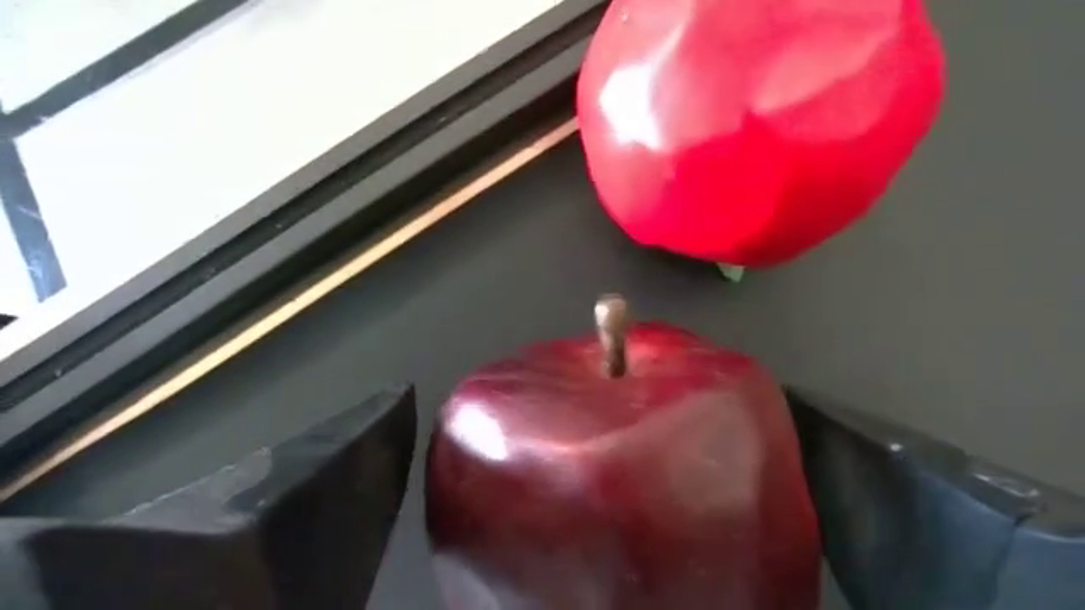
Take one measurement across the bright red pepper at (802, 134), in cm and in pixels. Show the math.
Actual size ≈ 6.1 cm
Edges: (580, 134), (924, 134)
Apparent size = 924 - 580 = 344 px
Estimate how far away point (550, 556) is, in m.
0.08
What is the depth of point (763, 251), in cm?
10.9
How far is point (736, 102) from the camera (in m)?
0.09
